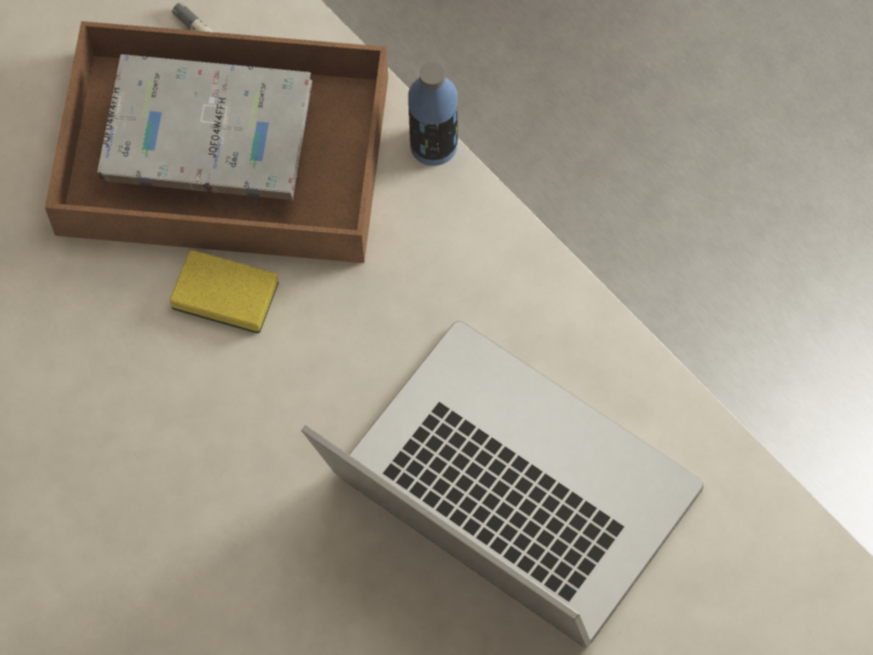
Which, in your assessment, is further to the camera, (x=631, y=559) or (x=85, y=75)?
(x=85, y=75)

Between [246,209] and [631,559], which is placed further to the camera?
[246,209]

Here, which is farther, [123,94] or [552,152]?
[552,152]

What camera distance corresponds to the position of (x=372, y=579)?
2600 mm

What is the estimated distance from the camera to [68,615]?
2.59 meters

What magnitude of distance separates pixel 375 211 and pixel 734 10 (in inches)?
55.91

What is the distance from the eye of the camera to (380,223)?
9.139 ft

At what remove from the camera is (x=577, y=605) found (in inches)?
101.27

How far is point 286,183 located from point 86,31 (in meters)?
0.34

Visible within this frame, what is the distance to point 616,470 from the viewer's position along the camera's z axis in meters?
2.64

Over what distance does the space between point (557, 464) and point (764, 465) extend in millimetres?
240

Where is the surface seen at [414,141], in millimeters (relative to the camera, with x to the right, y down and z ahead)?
(-26, -227, 2781)

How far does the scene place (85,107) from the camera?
112.31 inches

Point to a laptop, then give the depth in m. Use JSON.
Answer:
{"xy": [519, 481], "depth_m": 2.633}

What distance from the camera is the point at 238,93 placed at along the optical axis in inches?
109.28

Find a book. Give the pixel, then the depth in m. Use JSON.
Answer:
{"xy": [205, 127], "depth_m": 2.761}

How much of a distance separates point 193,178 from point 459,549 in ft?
1.92

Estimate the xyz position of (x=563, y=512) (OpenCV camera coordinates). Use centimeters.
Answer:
(14.6, 21.3, 261.6)

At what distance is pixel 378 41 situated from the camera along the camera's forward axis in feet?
13.10
